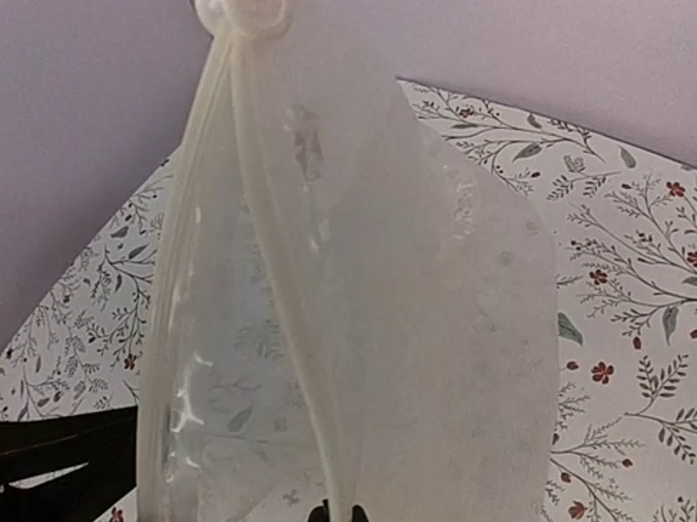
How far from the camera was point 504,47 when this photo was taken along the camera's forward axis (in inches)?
17.63

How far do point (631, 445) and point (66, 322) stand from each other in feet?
2.000

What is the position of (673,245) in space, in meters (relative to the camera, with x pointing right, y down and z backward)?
(0.271, -0.015, -0.346)

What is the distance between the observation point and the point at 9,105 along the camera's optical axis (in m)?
0.506

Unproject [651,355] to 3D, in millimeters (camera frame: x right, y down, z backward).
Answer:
(223, 68, -307)

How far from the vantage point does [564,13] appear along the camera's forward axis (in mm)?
371

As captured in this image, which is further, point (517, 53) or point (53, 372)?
point (53, 372)

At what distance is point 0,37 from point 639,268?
0.740 meters

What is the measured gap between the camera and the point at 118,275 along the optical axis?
551 mm

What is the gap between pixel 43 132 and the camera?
55.8 cm

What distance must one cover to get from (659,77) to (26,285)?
0.813 meters

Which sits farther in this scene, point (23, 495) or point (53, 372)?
point (53, 372)

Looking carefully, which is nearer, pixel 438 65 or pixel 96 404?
pixel 96 404

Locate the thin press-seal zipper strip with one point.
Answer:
(286, 292)

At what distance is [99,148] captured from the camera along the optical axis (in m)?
0.636

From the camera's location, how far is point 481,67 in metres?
0.490

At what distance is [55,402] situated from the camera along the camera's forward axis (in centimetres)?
46.9

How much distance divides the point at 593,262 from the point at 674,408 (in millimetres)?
136
